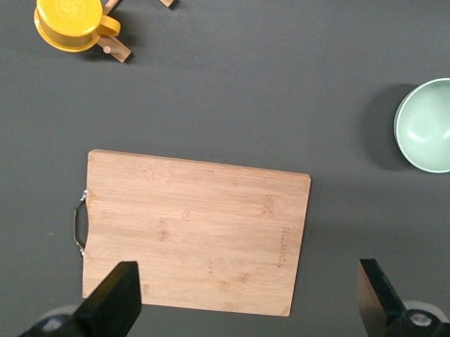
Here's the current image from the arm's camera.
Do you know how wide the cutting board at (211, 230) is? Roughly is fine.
Best guess: 0.33 m.

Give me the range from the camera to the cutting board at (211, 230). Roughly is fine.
About 0.57 m from the camera.

